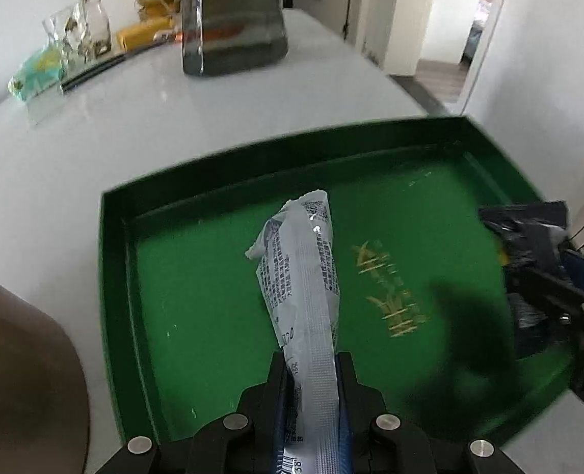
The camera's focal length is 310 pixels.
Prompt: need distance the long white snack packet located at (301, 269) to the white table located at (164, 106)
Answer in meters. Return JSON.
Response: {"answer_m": 0.285}

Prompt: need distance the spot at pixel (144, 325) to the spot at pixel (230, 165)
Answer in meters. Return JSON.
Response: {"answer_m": 0.113}

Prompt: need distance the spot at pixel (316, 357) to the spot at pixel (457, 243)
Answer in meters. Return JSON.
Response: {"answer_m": 0.148}

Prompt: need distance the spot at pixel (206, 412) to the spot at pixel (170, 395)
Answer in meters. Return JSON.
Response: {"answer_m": 0.021}

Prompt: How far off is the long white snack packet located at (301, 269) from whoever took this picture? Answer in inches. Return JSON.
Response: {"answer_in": 4.0}

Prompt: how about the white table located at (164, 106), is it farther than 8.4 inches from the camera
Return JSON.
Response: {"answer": true}

